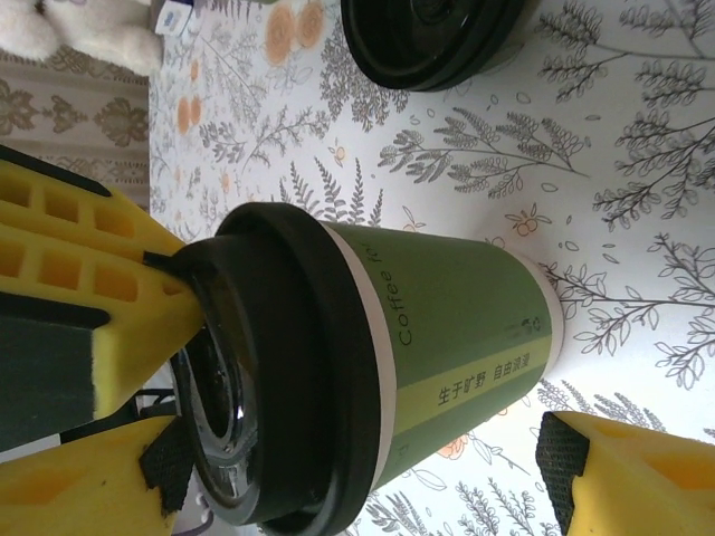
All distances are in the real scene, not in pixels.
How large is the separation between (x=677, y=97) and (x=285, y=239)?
0.413 ft

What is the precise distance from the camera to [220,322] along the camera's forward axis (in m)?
0.11

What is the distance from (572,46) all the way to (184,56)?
1.405ft

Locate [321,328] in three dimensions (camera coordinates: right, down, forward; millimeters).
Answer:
(-8, 13, 90)

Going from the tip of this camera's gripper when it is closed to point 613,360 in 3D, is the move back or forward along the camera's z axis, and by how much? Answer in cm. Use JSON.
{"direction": "forward", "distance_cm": 5.7}

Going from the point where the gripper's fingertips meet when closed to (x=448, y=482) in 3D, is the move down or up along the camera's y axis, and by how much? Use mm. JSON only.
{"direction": "down", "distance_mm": 70}

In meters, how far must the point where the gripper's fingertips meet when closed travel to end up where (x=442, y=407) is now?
0.02

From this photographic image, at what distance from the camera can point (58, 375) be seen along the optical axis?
3.69 inches

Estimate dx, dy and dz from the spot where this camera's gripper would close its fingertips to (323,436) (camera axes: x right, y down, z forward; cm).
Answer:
(-0.9, -0.1, -0.4)

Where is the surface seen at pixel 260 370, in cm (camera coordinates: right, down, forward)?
(-1.9, 2.0, 8.3)

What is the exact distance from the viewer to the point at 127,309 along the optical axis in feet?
0.33

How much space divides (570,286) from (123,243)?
5.80 inches

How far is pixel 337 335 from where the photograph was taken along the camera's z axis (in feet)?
0.29

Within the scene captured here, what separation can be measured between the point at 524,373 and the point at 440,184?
9.8 centimetres

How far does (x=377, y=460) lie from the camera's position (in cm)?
9.2

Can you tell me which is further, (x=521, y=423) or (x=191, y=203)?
(x=191, y=203)

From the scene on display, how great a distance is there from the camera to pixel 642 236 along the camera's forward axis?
14.0 cm

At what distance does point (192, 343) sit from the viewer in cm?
12.5

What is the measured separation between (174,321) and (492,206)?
132 mm

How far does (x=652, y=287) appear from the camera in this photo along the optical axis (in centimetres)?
13.9

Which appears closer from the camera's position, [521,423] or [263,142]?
[521,423]

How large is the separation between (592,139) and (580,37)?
1.42 inches

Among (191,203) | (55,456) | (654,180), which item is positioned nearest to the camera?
(55,456)

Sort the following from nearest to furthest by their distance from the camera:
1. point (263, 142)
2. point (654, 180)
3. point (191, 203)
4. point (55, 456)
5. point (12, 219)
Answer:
1. point (55, 456)
2. point (12, 219)
3. point (654, 180)
4. point (263, 142)
5. point (191, 203)

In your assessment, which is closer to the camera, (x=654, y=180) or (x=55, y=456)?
(x=55, y=456)

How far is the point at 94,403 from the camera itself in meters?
0.10

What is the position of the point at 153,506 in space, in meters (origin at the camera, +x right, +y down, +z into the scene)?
(-0.037, 0.043, 0.078)
